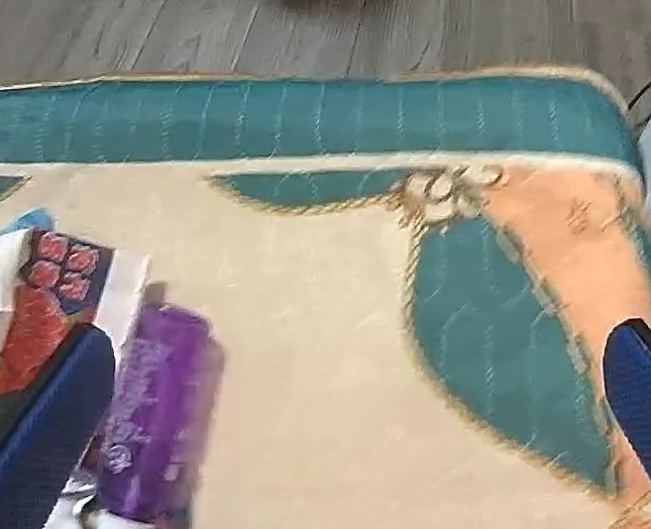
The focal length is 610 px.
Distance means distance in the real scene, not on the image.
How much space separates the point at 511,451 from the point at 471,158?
131mm

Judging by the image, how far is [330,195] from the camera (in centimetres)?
27.3

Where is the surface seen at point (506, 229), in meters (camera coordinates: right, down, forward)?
(0.079, -0.014, 0.260)

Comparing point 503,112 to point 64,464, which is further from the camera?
point 503,112

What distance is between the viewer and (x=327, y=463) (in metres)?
0.236

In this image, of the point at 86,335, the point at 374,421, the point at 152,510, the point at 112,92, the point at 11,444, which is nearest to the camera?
the point at 11,444

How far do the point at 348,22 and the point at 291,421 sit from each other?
1.632ft

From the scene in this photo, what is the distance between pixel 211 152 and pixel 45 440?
0.215 m

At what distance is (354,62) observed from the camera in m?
0.598

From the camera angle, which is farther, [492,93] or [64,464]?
[492,93]

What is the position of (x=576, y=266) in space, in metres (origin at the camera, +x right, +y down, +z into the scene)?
(0.109, 0.004, 0.251)

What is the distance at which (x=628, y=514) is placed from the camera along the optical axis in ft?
0.680

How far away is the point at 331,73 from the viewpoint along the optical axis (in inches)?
23.38

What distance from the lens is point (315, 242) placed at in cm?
26.9

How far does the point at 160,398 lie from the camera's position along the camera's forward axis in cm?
22.8

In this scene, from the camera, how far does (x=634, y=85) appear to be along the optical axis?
0.563 metres

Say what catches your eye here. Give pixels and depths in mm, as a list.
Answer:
- purple wrapper (160, 406): 227 mm

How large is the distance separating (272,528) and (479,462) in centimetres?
8.5
